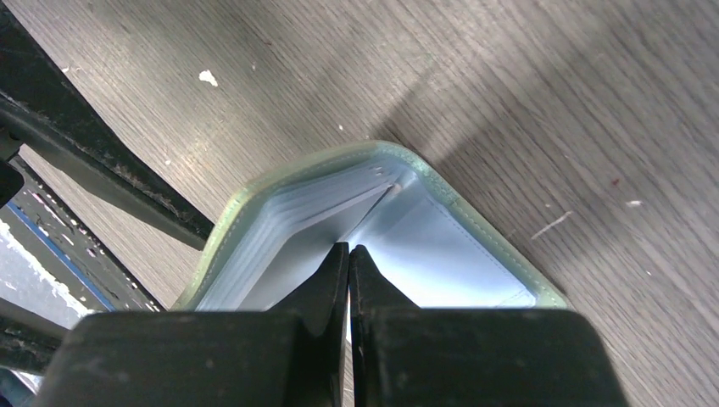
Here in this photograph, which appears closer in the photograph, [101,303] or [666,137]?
[666,137]

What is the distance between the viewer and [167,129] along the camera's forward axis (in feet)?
0.620

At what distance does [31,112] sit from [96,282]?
0.287 metres

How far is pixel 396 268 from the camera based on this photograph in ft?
0.514

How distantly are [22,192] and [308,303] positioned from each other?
33.6cm

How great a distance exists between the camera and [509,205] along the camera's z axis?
0.131 m

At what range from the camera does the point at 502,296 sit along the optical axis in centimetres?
14.6

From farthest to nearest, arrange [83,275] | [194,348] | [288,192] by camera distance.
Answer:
[83,275] > [288,192] > [194,348]

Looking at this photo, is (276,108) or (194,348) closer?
(194,348)

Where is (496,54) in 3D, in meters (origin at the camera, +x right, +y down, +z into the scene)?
(0.043, -0.047, 0.112)

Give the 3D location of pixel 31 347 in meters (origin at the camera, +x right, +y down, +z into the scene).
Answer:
(-0.075, 0.032, 0.084)

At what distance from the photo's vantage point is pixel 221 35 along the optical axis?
15.0cm

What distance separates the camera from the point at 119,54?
0.180 meters

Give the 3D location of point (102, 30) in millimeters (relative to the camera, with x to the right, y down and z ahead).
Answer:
(-124, -87, 177)

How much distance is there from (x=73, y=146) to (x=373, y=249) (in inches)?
4.19

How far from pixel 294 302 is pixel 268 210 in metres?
0.042

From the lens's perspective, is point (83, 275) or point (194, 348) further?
point (83, 275)

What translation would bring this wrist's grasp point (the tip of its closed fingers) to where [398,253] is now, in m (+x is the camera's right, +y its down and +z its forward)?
(0.021, 0.001, 0.004)

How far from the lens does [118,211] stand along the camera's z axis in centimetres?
24.7

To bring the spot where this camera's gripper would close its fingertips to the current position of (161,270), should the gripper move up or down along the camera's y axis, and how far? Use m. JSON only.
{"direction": "down", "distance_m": 0.027}

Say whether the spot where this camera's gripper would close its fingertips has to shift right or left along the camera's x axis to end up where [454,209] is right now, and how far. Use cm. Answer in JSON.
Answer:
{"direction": "right", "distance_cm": 4.1}

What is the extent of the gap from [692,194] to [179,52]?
19.8 centimetres

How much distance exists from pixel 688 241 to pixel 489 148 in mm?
66

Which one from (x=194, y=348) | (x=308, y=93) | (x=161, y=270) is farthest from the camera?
(x=161, y=270)

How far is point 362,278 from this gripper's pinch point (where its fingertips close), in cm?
4.7

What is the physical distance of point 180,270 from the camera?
24.8 centimetres

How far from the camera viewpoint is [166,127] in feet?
0.620
